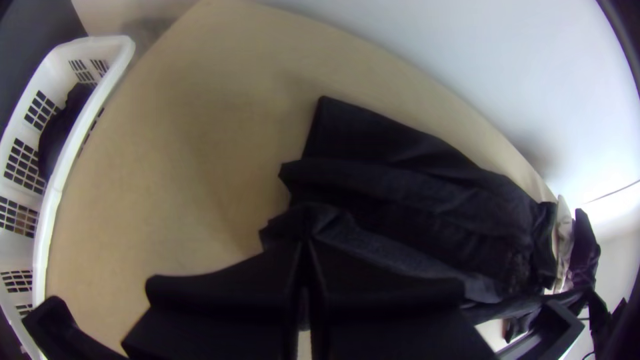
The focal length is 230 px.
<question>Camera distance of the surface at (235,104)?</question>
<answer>The range from the camera to the surface at (235,104) is 0.236 metres.</answer>
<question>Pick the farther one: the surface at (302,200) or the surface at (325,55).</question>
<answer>Between the surface at (302,200) and the surface at (325,55), the more distant from the lens is the surface at (325,55).</answer>
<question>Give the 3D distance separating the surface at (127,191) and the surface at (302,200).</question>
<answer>The 3D distance between the surface at (127,191) and the surface at (302,200) comes to 0.186 metres.</answer>
